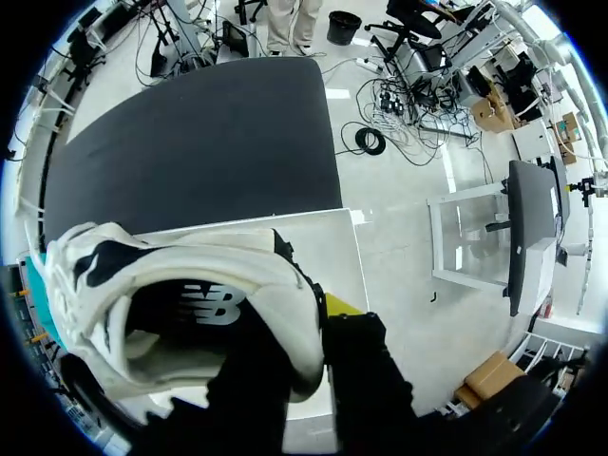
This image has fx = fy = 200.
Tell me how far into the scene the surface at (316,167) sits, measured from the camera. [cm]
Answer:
34.8
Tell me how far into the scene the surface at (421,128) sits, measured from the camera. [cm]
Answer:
121.1
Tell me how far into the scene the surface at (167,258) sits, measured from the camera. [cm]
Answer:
7.2
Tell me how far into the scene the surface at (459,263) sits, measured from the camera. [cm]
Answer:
116.7
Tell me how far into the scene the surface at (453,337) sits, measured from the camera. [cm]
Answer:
125.5
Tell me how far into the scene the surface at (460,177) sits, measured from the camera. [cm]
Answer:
127.5
